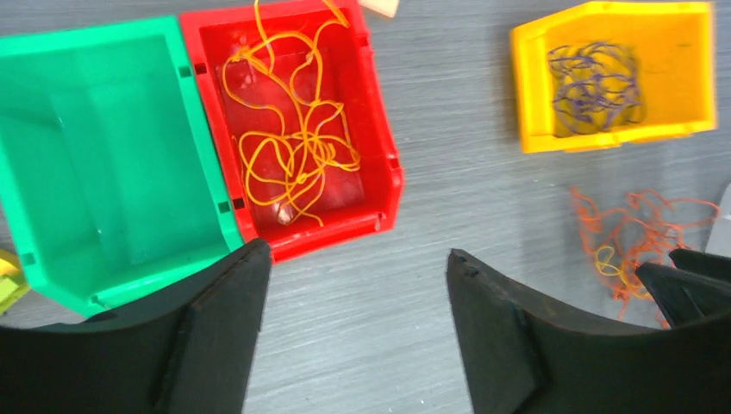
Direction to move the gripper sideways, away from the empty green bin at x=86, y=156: right.
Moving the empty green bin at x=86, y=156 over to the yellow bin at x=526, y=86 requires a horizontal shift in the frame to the right.
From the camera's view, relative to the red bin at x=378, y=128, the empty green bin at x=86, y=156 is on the left.
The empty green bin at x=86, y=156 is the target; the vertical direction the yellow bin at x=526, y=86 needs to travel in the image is down.
